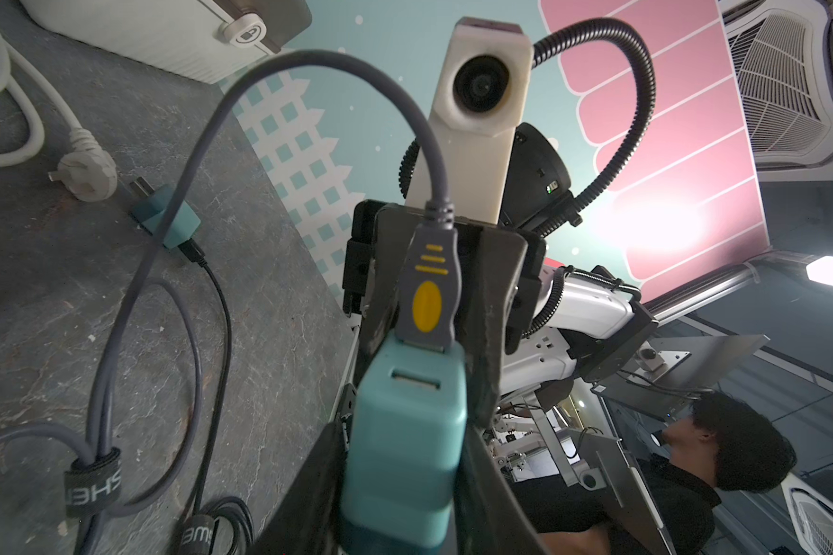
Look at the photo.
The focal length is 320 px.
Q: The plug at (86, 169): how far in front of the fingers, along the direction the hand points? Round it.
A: 18 cm.
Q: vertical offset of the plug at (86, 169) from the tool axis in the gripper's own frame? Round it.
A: Up: 4 cm.
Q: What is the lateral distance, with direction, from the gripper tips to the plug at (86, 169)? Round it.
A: Left: 23 cm.
